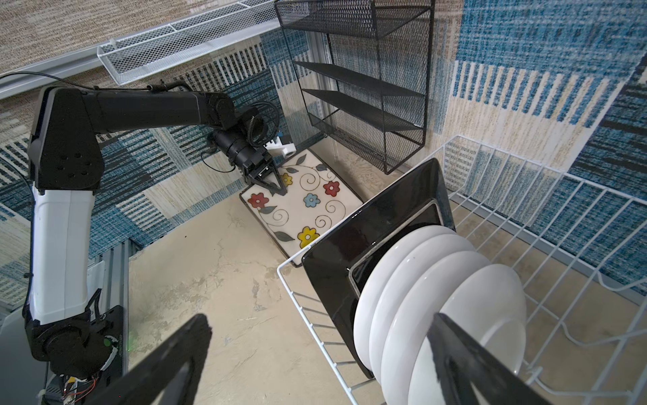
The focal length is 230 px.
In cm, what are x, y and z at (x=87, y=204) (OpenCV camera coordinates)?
(-32.7, 0.6, 31.9)

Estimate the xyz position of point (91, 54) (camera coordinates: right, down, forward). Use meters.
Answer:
(-0.450, -0.268, 0.448)

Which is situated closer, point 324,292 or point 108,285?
point 324,292

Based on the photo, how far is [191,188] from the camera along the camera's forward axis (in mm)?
700

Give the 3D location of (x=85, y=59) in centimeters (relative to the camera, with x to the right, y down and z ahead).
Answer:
(-46.2, -25.8, 44.7)

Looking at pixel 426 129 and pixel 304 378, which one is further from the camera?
pixel 426 129

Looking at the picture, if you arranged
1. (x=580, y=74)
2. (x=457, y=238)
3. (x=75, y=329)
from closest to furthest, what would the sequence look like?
1. (x=457, y=238)
2. (x=580, y=74)
3. (x=75, y=329)

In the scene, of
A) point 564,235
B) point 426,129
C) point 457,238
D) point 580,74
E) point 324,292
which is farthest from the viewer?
point 426,129

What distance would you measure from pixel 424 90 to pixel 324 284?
1.330 feet

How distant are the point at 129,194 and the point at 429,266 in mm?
738

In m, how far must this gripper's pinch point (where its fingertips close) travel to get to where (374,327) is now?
0.173

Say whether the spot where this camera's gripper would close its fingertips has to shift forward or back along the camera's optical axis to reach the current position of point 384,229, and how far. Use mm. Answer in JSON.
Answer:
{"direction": "forward", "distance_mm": 164}

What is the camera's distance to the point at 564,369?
29.8cm

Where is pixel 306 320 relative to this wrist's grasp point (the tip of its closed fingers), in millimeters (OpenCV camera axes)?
(-16, 94, 198)

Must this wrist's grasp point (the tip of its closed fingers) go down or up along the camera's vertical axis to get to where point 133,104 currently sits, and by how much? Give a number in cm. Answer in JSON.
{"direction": "up", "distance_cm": 18.8}

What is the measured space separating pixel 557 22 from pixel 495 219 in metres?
0.305

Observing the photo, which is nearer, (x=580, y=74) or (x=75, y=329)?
(x=580, y=74)

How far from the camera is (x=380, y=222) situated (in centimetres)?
25.8

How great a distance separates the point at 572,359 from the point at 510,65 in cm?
39.9

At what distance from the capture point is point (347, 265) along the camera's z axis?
244mm

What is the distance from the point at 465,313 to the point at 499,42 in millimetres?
381

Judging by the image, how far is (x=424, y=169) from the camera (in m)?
0.281

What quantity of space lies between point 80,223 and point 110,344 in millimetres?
257

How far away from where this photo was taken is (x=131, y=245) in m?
0.659

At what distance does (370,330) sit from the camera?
9.59 inches

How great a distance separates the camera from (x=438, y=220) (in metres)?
0.286

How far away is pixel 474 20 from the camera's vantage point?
360mm
